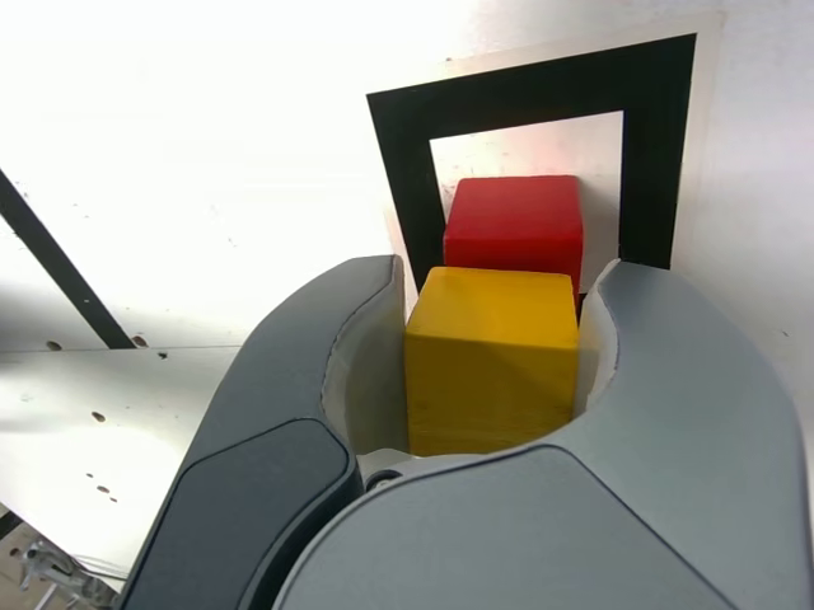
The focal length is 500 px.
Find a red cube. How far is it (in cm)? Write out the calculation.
Position in the image: (510, 223)
Opposite edges: (444, 238), (581, 238)
Span in the image = 581 - 444 = 137 px
Real span ~ 3.8 cm
Distance from the camera = focal length * real span / span in the image = 500 * 3.8 / 137 = 13.9 cm
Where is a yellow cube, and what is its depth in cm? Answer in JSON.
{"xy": [490, 336], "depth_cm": 11.0}
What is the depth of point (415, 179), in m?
0.179
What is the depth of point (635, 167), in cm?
16.1
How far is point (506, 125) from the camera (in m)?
0.160
